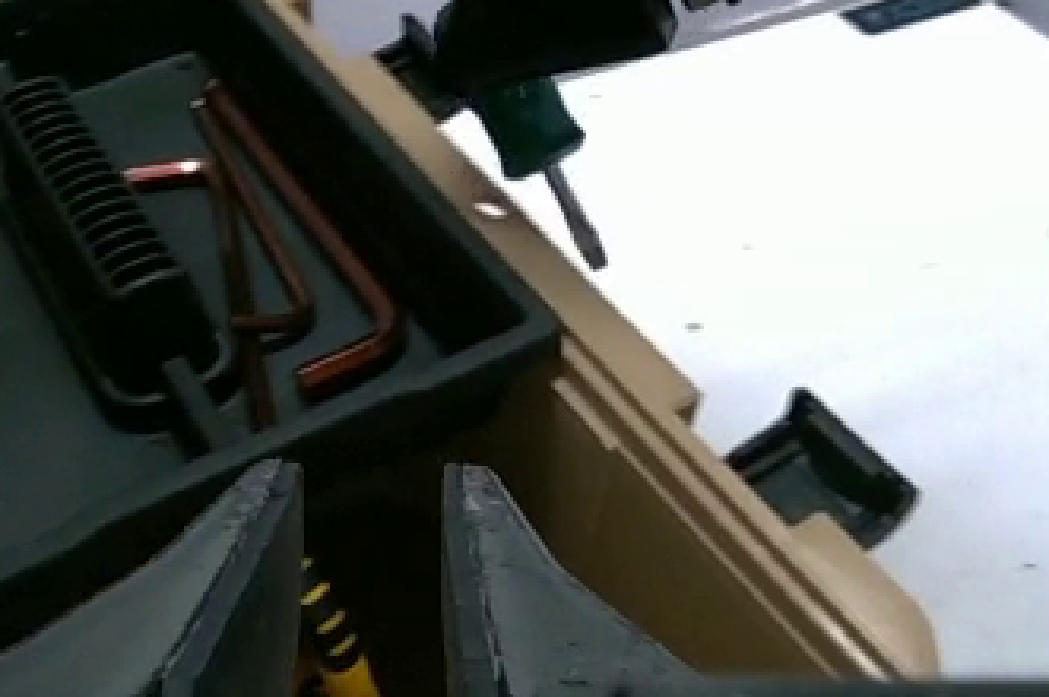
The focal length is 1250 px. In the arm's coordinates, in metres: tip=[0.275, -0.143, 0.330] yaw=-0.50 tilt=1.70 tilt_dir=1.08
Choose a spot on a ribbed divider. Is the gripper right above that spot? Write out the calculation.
Ribbed divider: pixel (93, 229)
Going straight down, the gripper lands: below the picture
Gap right in the picture ≈ -0.094 m
Gap up in the picture ≈ 0.221 m
Picture right, in the arm's axes = (cos(yaw), sin(yaw)) = (cos(-0.50), sin(-0.50)) = (0.878, -0.479)
Picture up, in the arm's axes = (-sin(yaw), cos(yaw)) = (0.479, 0.878)
Move = gap right × picture right + gap up × picture up = -0.094 × (0.878, -0.479) + 0.221 × (0.479, 0.878) = (0.023, 0.239) m
Target = tip + move = (0.275, -0.143) + (0.023, 0.239) = (0.298, 0.096) m
Length of the move = √(0.023² + 0.239²) = 0.240 m
Lined up (within 0.02 m)? 0.240 ≥ 0.02, so no
